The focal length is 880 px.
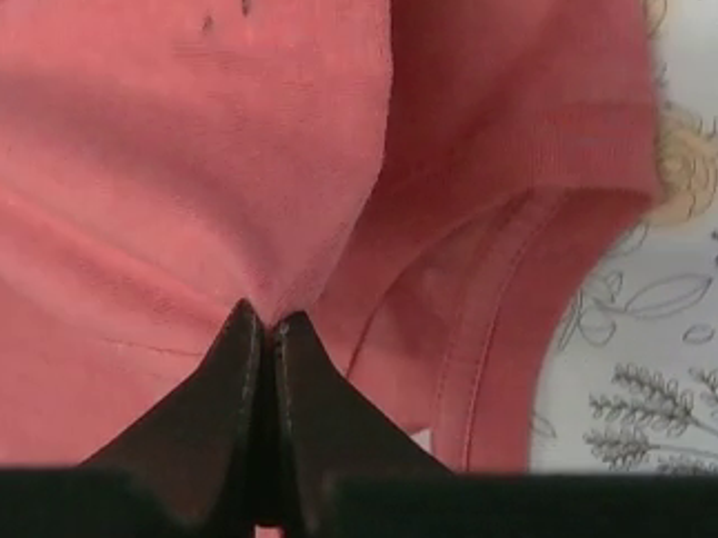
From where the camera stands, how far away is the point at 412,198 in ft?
0.764

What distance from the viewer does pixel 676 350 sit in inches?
8.71

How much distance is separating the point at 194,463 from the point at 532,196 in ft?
0.512

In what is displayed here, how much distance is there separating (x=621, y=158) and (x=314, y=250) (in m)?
0.083

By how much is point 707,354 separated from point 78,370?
0.202m

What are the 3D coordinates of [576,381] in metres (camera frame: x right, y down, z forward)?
(0.055, 0.028, 0.233)

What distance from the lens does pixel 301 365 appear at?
4.35 inches

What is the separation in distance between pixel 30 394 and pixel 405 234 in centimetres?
16.7

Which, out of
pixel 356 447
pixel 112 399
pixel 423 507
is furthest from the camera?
pixel 112 399

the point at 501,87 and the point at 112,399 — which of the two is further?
the point at 112,399

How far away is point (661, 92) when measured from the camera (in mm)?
213

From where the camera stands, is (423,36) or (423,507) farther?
(423,36)

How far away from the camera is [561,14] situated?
0.703 feet

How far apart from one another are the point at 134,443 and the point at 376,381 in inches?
6.48

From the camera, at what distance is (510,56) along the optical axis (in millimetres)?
220

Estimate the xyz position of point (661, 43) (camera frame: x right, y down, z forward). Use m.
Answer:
(0.072, -0.054, 0.211)

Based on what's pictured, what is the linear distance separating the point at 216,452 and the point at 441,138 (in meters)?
0.158

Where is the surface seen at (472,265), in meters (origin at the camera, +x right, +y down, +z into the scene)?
(0.029, -0.001, 0.230)

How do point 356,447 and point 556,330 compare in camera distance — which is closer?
point 356,447

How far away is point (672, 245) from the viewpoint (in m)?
0.218

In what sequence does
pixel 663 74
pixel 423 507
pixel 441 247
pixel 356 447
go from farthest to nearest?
pixel 441 247
pixel 663 74
pixel 356 447
pixel 423 507

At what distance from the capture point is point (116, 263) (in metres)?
0.214

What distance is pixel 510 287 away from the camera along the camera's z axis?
227 mm
